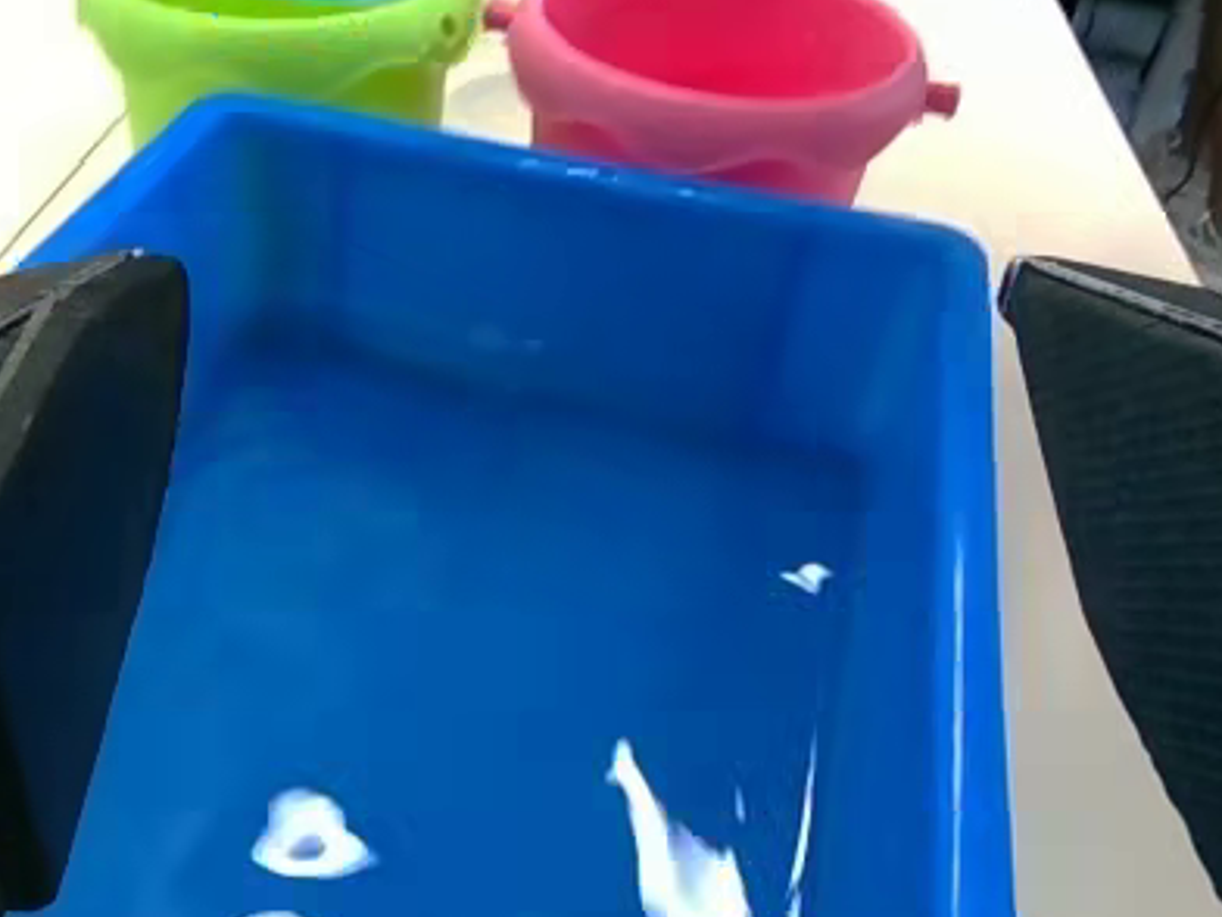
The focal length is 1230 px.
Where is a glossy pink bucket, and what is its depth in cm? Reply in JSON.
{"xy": [727, 67], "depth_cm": 37.7}
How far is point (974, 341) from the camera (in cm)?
23.6
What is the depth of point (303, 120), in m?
0.30
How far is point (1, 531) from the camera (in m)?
0.06
